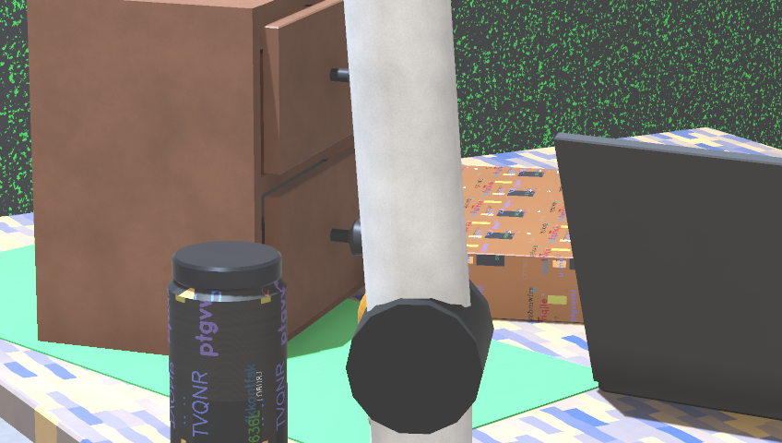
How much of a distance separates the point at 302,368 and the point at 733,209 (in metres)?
0.356

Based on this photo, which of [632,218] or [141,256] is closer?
[632,218]

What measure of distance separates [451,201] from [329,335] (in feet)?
1.493

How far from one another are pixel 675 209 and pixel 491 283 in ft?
1.009

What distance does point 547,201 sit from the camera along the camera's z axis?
2089mm

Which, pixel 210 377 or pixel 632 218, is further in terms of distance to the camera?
pixel 632 218

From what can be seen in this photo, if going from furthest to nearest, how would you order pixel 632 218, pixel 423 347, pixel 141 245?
pixel 141 245, pixel 632 218, pixel 423 347

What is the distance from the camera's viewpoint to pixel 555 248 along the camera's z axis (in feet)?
6.382

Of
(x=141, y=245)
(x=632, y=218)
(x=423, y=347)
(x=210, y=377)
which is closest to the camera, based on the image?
(x=423, y=347)

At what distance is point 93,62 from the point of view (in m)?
1.815

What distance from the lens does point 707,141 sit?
8.368 feet

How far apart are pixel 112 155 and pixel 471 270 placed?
0.963ft

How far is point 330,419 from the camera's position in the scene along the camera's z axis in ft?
5.621

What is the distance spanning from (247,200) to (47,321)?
0.191m

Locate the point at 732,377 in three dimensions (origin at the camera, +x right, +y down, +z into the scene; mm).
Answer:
(228, 104, 1715)

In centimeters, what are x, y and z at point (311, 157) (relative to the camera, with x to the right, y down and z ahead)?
(-5.9, -4.7, 189.6)

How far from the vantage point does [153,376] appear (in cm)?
180.4

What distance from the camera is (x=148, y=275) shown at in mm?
1840

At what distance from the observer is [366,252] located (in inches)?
58.11

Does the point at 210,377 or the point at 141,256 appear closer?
the point at 210,377

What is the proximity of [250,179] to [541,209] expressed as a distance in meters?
0.349

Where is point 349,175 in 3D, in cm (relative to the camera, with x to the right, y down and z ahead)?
(-3.2, -3.5, 194.1)

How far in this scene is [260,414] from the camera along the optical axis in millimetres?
1577
